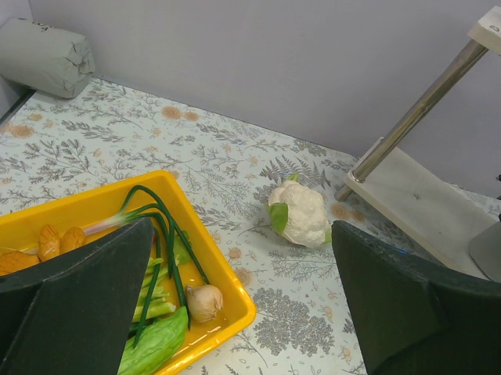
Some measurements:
How far forward must the end effector still travel before its fingertips draw even with the metal bar at pixel <473, 51>? No need to be exact. Don't use digits.
two hundred eighty-eight millimetres
how far is the yellow tray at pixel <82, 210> away from the gripper tips
No need to be exact. Don't use digits.
three hundred twenty-one millimetres
Does the metal bar at pixel <473, 51> sit on the left-hand side of the gripper in this picture? (Y/N)
N
